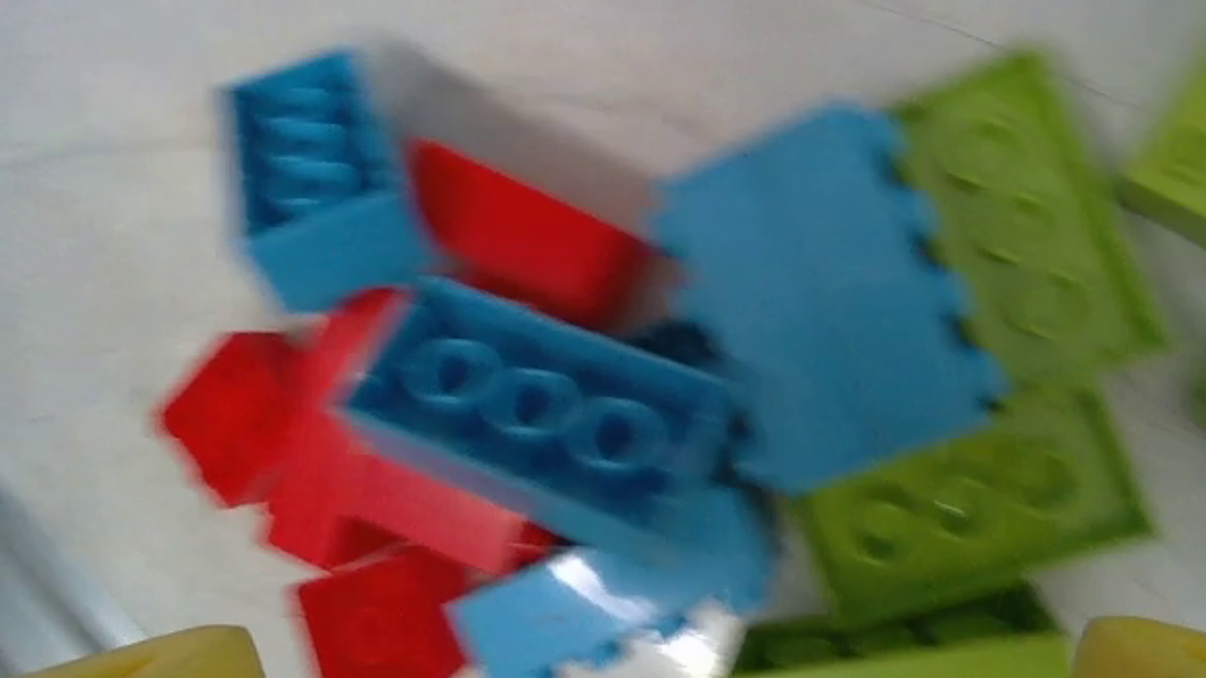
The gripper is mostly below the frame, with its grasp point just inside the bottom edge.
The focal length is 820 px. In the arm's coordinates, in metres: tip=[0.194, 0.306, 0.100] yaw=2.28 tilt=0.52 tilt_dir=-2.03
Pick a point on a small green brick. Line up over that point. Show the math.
Small green brick: pixel (931, 530)
Going straight down, the gripper lands at: (732, 552)
Error right in the image ≈ 0.037 m
Error up in the image ≈ 0.001 m
Image right, in the arm's axes = (cos(yaw), sin(yaw)) = (cos(2.28), sin(2.28)) = (-0.651, 0.759)
Image up, in the arm's axes = (-sin(yaw), cos(yaw)) = (-0.759, -0.651)
Move = error right × image right + error up × image up = 0.037 × (-0.651, 0.759) + 0.001 × (-0.759, -0.651) = (-0.025, 0.027) m
New position = tip + move = (0.194, 0.306) + (-0.025, 0.027) = (0.169, 0.333) m
Distance to move = √((-0.025)² + 0.027²) = 0.037 m
Already lined up (within 0.02 m)? 0.037 ≥ 0.02, so no
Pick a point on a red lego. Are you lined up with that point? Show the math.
Red lego: pixel (383, 643)
Going straight down, the gripper lands at: (732, 552)
Error right in the image ≈ -0.080 m
Error up in the image ≈ -0.026 m
Image right, in the arm's axes = (cos(yaw), sin(yaw)) = (cos(2.28), sin(2.28)) = (-0.651, 0.759)
Image up, in the arm's axes = (-sin(yaw), cos(yaw)) = (-0.759, -0.651)
Move = error right × image right + error up × image up = -0.080 × (-0.651, 0.759) + (-0.026) × (-0.759, -0.651) = (0.072, -0.044) m
New position = tip + move = (0.194, 0.306) + (0.072, -0.044) = (0.266, 0.262) m
Distance to move = √(0.072² + (-0.044)²) = 0.084 m
Lined up (within 0.02 m)? 0.084 ≥ 0.02, so no
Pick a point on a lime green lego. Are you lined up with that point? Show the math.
Lime green lego: pixel (1031, 232)
Going straight down, the gripper lands at: (732, 552)
Error right in the image ≈ 0.056 m
Error up in the image ≈ 0.060 m
Image right, in the arm's axes = (cos(yaw), sin(yaw)) = (cos(2.28), sin(2.28)) = (-0.651, 0.759)
Image up, in the arm's axes = (-sin(yaw), cos(yaw)) = (-0.759, -0.651)
Move = error right × image right + error up × image up = 0.056 × (-0.651, 0.759) + 0.060 × (-0.759, -0.651) = (-0.082, 0.003) m
New position = tip + move = (0.194, 0.306) + (-0.082, 0.003) = (0.112, 0.309) m
Distance to move = √((-0.082)² + 0.003²) = 0.082 m
Lined up (within 0.02 m)? 0.082 ≥ 0.02, so no
